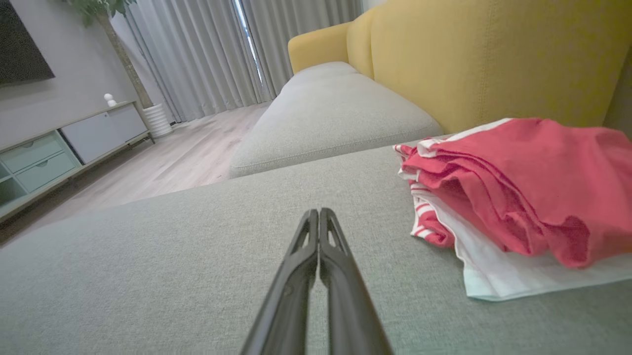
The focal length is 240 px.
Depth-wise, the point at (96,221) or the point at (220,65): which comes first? The point at (96,221)
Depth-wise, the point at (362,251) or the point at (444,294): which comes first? The point at (444,294)
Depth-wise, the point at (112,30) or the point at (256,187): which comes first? The point at (256,187)
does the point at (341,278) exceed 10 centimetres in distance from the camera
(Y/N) N
